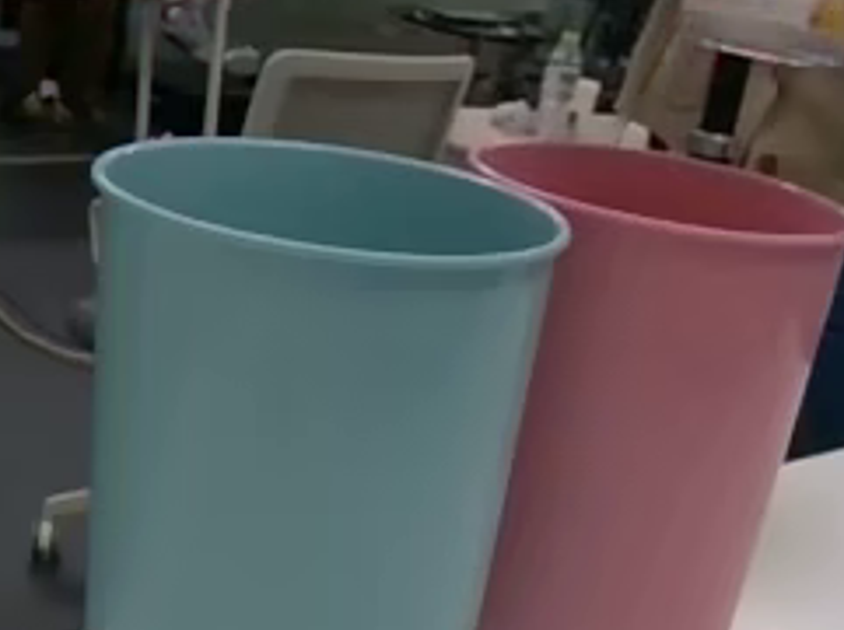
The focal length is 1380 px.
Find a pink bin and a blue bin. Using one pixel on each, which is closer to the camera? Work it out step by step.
Pink bin: pixel (681, 341), depth ≈ 48.4 cm
Blue bin: pixel (306, 425), depth ≈ 39.0 cm
Comparison: 39.0 < 48.4
Closer: blue bin
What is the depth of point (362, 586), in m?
0.42
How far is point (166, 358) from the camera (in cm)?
39.1
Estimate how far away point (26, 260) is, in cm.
377.6
